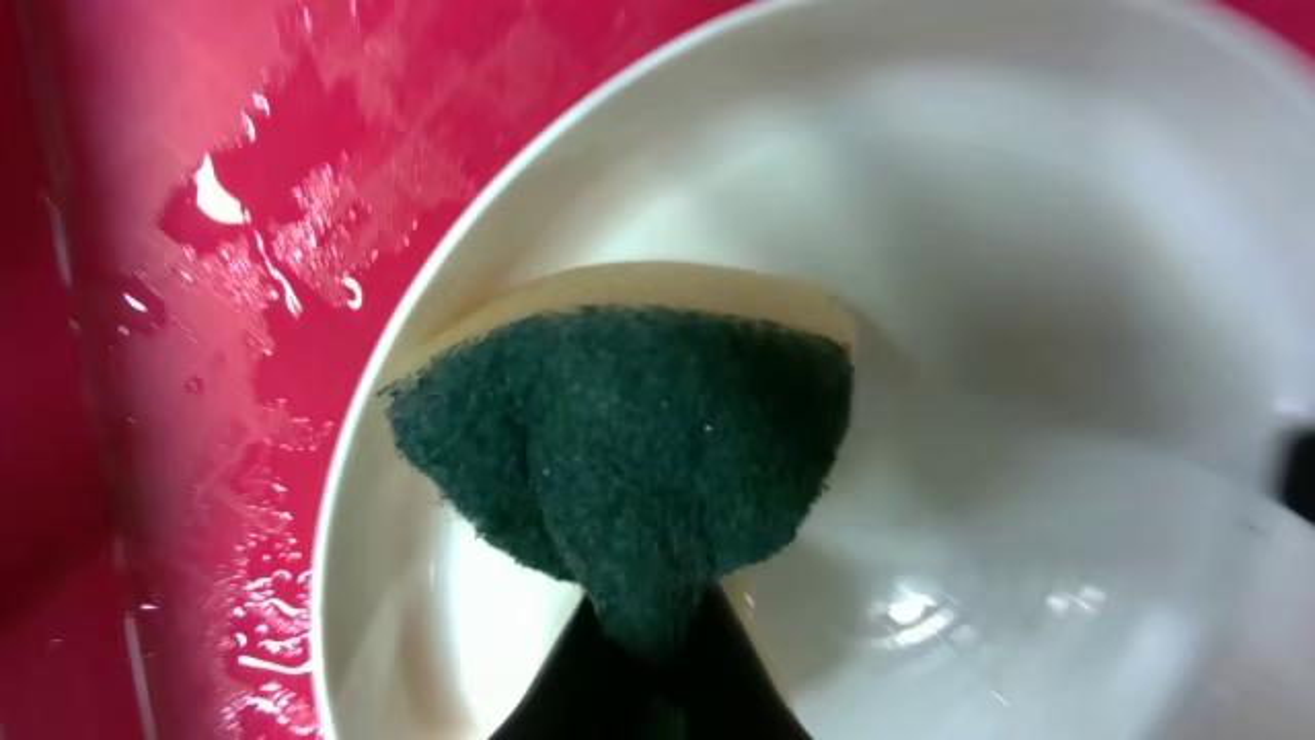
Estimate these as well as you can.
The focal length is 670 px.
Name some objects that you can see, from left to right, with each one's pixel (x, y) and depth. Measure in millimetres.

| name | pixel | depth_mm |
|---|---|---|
| red tray | [247, 192] | 97 |
| white plate | [1067, 239] | 109 |

